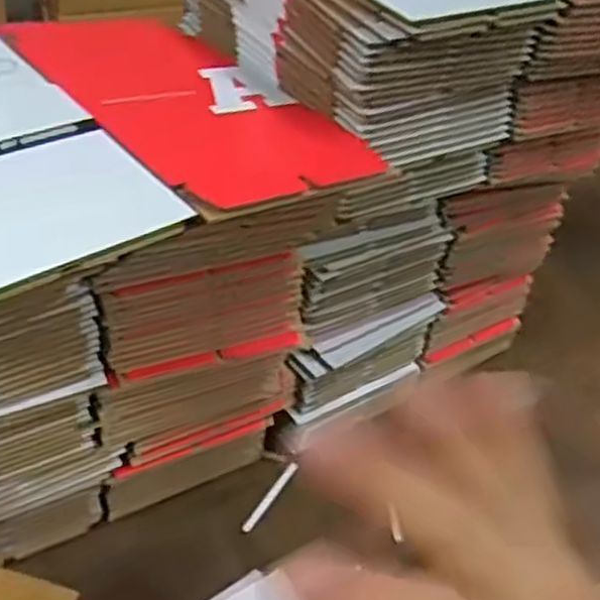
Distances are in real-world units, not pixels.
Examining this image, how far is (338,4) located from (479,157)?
197 mm

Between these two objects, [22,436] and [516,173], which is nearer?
[22,436]

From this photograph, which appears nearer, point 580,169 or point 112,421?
point 112,421

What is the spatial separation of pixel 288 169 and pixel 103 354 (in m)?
0.193

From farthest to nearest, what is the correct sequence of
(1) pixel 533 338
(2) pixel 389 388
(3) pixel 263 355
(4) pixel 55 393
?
1. (1) pixel 533 338
2. (2) pixel 389 388
3. (3) pixel 263 355
4. (4) pixel 55 393

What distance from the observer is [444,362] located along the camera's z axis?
2.825 feet

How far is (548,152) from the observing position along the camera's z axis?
737 millimetres

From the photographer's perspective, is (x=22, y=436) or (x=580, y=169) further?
(x=580, y=169)

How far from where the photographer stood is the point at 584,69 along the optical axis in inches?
26.00

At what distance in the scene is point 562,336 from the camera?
106.3 centimetres

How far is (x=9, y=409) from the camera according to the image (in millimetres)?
540

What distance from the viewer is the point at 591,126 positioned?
73.6cm

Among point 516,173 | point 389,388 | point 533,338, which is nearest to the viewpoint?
point 516,173

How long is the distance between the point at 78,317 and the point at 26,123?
0.450ft

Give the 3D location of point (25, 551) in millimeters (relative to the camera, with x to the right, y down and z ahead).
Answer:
(-242, 221, 670)

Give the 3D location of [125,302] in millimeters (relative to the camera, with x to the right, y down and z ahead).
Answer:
(-125, 1, 541)

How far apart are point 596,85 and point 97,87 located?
17.99 inches

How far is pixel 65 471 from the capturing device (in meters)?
0.609

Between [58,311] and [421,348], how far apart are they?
1.446 ft

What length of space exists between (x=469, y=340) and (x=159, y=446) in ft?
1.309

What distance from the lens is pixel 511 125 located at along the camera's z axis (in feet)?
2.214

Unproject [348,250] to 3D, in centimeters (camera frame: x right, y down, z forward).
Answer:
(4.5, -4.6, 69.7)

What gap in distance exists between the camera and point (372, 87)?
1.862 ft
